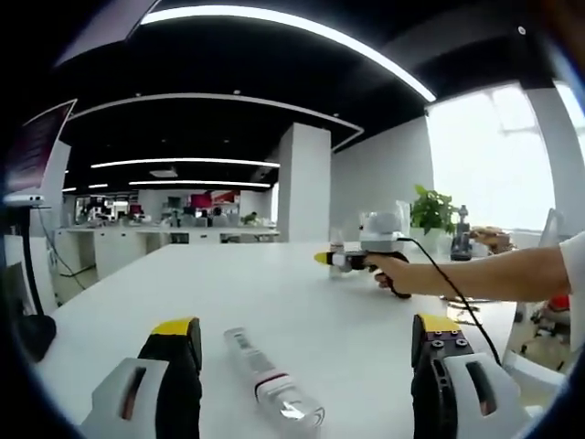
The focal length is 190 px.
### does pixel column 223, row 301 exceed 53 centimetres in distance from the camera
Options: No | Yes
No

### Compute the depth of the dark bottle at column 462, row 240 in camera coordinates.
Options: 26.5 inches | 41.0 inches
26.5 inches

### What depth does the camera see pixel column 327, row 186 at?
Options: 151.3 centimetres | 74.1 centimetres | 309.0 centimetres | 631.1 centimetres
309.0 centimetres

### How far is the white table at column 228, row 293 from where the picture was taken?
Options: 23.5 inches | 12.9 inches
12.9 inches

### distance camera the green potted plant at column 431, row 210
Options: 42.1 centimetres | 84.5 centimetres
84.5 centimetres

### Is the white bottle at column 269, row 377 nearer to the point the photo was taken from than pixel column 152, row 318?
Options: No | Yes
Yes

